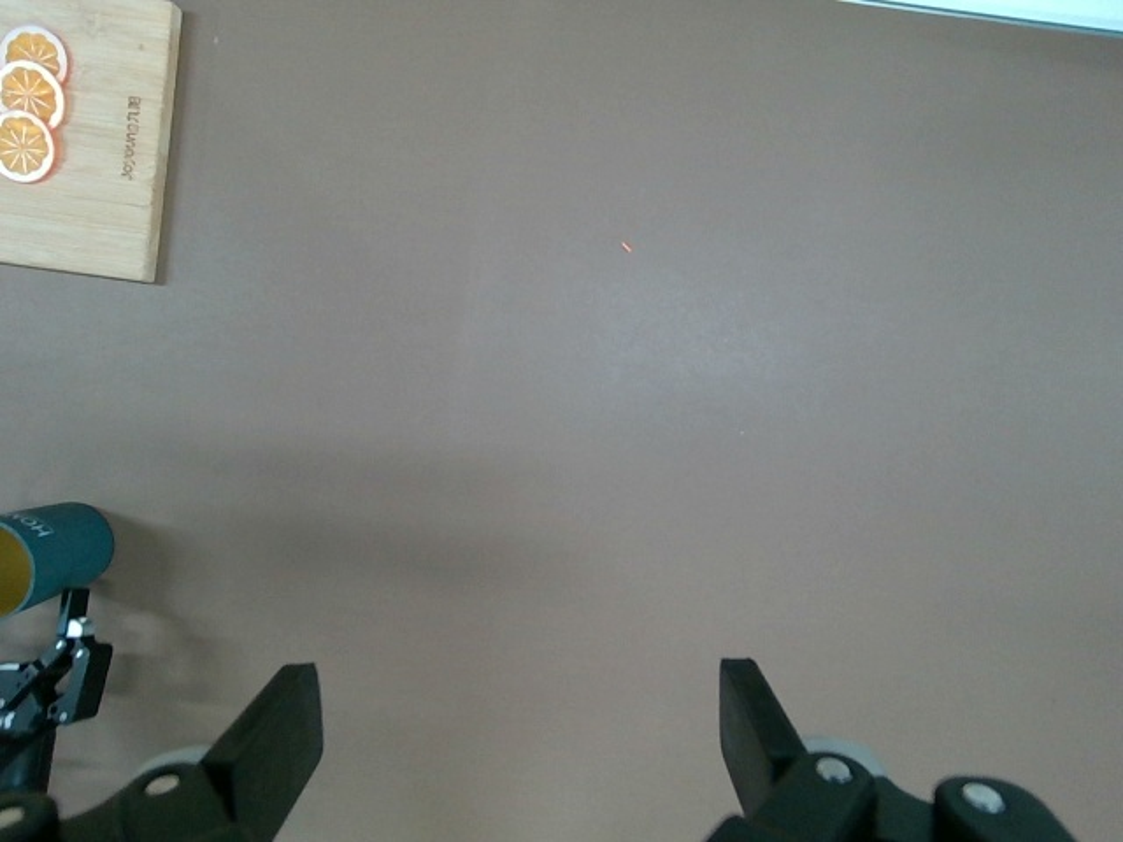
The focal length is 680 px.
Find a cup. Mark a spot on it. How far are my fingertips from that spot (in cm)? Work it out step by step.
Where the fingertips would meet: at (521, 670), depth ≈ 16.4 cm
Cup: at (57, 548), depth ≈ 54.0 cm
Ahead = object depth − fingertip depth = 54.0 − 16.4 = 37.6 cm
Right of the fingertips ≈ -39.8 cm
Down from the fingertips ≈ 4.0 cm
Total distance = √(ahead² + right² + down²) = √(37.6² + (-39.8)² + 4.0²) = 54.9 cm
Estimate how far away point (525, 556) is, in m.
0.608
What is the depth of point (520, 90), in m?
0.578
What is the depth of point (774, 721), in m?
0.119
